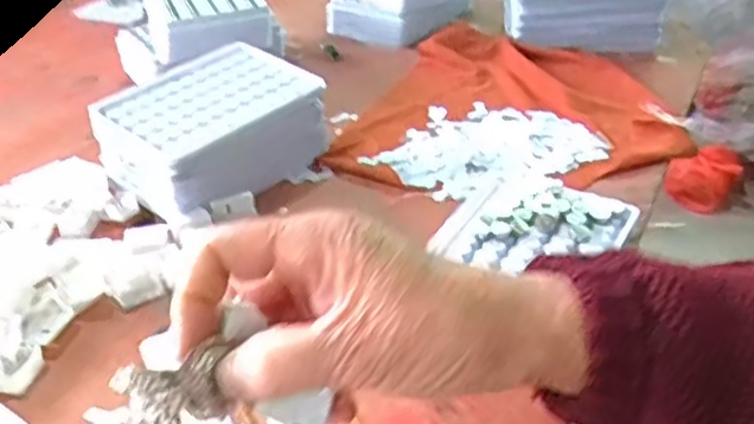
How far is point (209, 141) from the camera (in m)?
0.511
